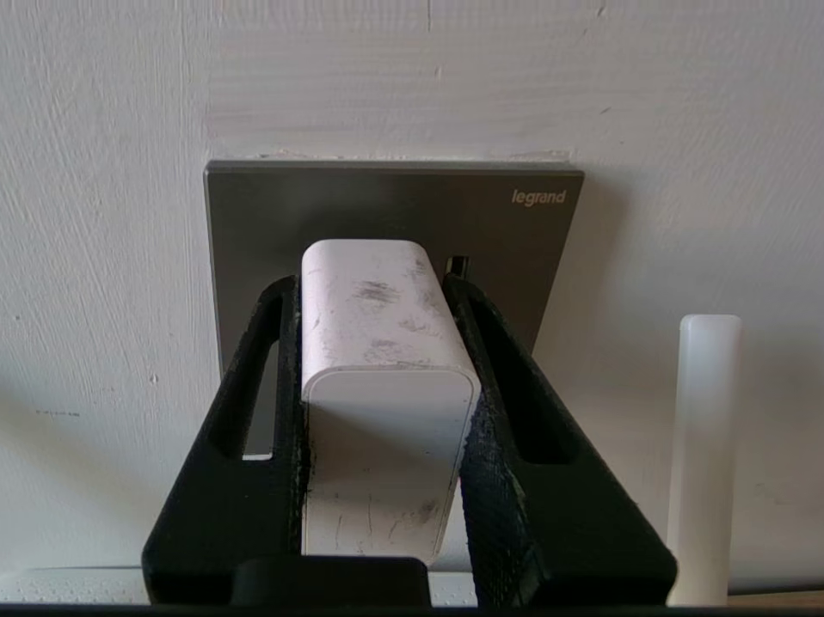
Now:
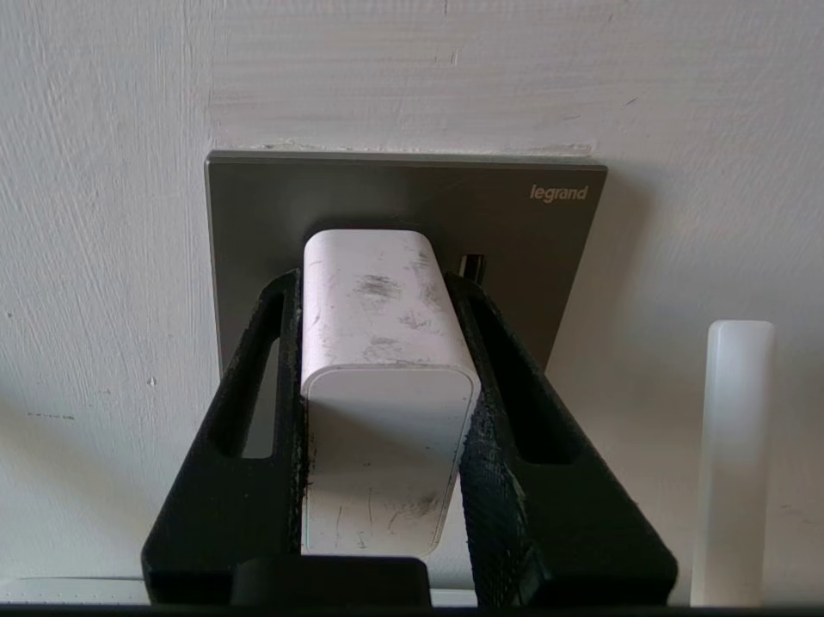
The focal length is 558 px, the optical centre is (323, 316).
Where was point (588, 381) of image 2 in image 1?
[570, 371]
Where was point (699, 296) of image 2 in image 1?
[674, 290]
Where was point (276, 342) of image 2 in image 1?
[275, 344]
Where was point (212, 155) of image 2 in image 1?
[211, 165]
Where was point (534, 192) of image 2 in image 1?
[516, 197]
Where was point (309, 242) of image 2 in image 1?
[307, 251]
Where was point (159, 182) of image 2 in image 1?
[160, 191]
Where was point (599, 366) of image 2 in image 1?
[580, 358]
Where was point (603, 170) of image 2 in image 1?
[580, 175]
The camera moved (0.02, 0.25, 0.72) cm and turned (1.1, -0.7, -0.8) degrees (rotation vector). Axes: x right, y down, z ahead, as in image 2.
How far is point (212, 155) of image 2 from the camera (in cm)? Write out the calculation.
Same point in image 1: (211, 165)
Lens distortion: small
Corrected for the turn = (211, 165) rotated by (-1.1, 0.7, 0.8) degrees = (221, 175)
Parallax in y = 175 - 155 = 20 px
Pixels from centre = 175 - 316 = -141 px
Depth = (focal length * move down - pixels from centre * move ahead) / parallax = (558 * 0.25 - (-141) * 0.72) / 20 = (139.5 - (-101.52)) / 20 = 241.02 / 20 = 12.1 cm
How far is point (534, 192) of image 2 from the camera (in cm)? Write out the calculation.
Same point in image 1: (516, 197)
Lens distortion: small
Corrected for the turn = (516, 197) rotated by (-1.1, 0.7, 0.8) degrees = (524, 210)
Parallax in y = 210 - 192 = 18 px
Pixels from centre = 210 - 316 = -106 px
Depth = (focal length * move down - pixels from centre * move ahead) / parallax = (558 * 0.25 - (-106) * 0.72) / 18 = (139.5 - (-76.32)) / 18 = 215.82 / 18 = 12.0 cm
